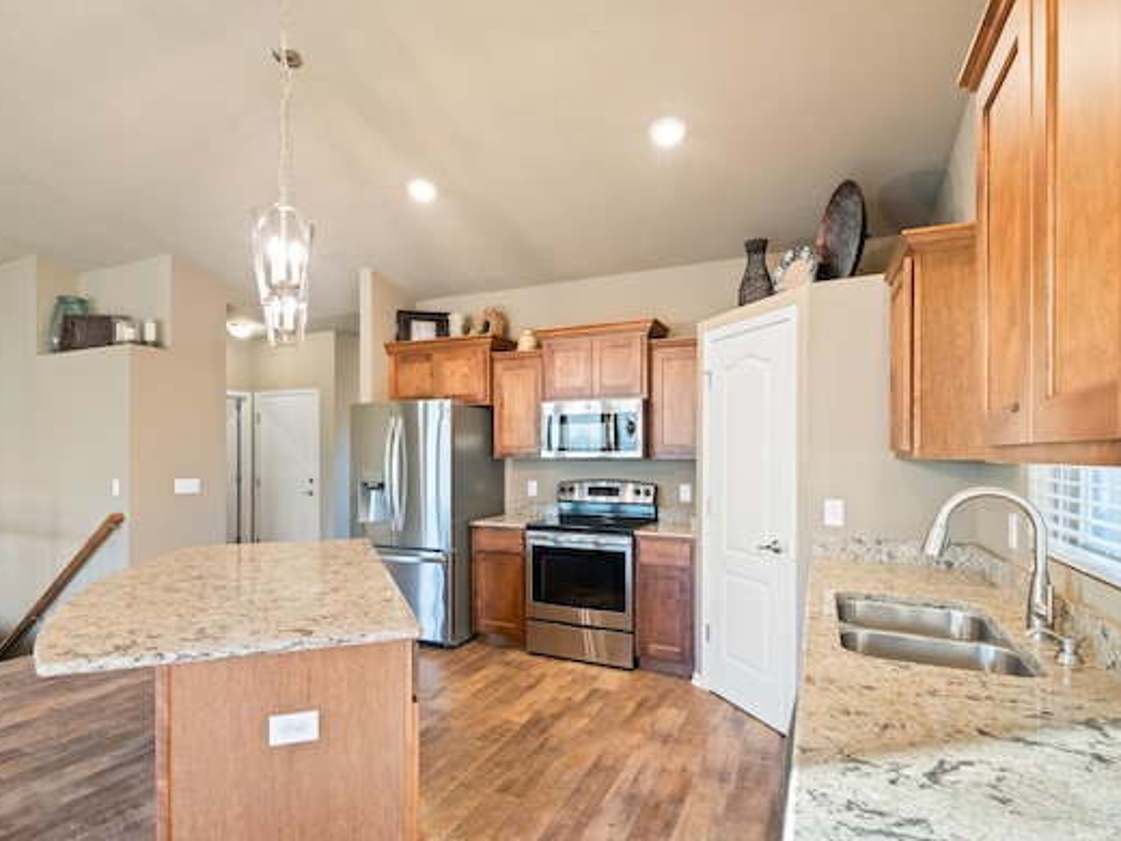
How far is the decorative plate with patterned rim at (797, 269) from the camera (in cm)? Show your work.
Endpoints: (814, 247), (775, 293)
Actual span ≈ 29.0 cm
Span in pixels = sqrt((814 - 775)^2 + (293 - 247)^2) = 60 px
Focal length ≈ 600 px
Distance = focal length * actual span / span in pixels = 600 * 29.0 / 60 = 290.0 cm
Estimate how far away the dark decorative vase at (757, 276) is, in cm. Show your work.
Endpoints: (754, 238), (754, 302)
Actual span ≈ 36.9 cm
Span in pixels = 302 - 238 = 64 px
Distance = focal length * actual span / span in pixels = 600 * 36.9 / 64 = 345.9 cm
